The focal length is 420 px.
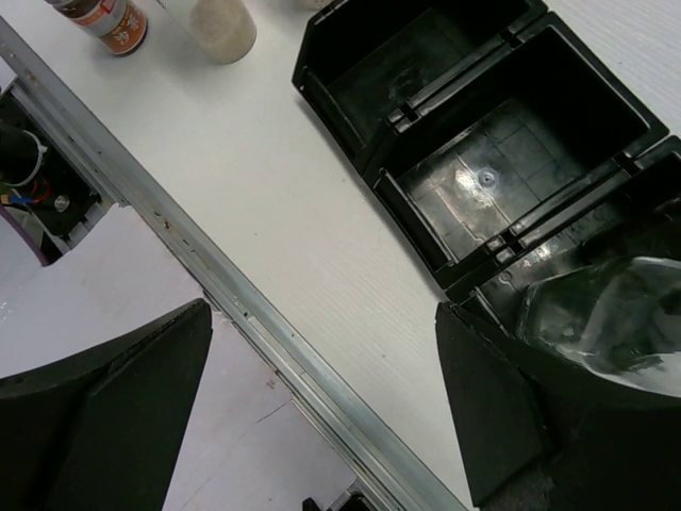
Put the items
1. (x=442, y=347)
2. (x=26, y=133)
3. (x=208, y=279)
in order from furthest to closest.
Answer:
(x=26, y=133)
(x=208, y=279)
(x=442, y=347)

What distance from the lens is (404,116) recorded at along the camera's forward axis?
1.018 feet

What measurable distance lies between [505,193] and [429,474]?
24.9 cm

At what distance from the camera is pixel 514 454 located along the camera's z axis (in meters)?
0.083

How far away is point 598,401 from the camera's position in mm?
62

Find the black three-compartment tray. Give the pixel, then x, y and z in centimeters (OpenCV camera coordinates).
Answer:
[372, 160], at (2.6, -8.4, 34.3)

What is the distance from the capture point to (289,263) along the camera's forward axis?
0.402 meters

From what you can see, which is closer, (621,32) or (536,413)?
(536,413)

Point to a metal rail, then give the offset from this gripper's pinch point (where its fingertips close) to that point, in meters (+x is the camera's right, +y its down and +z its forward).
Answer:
[213,282], offset (-0.123, 0.004, 0.272)

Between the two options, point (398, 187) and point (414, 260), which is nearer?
point (398, 187)

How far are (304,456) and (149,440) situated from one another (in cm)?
30.1

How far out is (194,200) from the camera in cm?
43.7

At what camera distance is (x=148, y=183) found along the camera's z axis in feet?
1.501

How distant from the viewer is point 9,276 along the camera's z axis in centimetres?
48.4

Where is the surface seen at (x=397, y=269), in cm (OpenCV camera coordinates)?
(5.1, 0.7, 37.7)

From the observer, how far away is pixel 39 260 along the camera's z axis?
47.5 cm

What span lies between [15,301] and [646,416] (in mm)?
596

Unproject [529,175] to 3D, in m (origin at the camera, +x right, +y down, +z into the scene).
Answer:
(0.163, -0.075, 0.359)

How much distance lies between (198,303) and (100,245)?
388 mm

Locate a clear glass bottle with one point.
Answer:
(605,314)
